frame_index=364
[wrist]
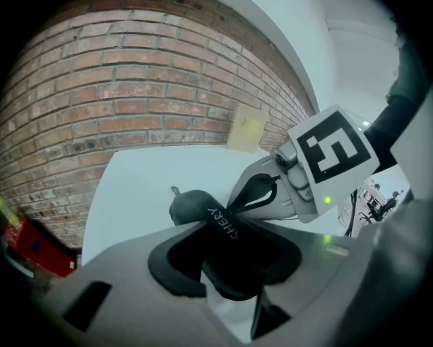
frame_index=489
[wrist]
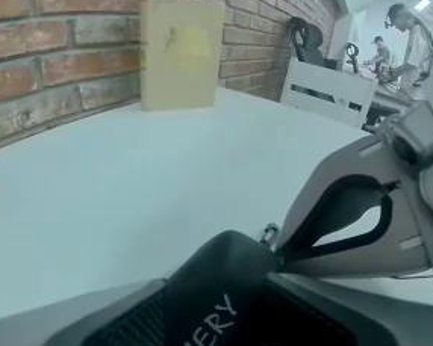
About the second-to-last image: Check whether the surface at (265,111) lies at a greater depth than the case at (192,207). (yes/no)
yes
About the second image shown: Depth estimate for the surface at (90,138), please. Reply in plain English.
About 34.0cm.
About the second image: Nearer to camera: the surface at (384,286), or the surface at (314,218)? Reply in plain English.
Should be the surface at (314,218).
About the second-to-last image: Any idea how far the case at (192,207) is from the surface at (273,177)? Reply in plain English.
That's roughly 11.3cm.
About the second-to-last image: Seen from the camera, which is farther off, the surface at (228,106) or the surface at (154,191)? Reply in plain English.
The surface at (228,106) sits farther back.
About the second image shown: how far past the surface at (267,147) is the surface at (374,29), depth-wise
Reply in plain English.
The surface at (374,29) is farther by 229.7cm.
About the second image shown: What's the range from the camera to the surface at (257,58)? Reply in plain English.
92.7cm.
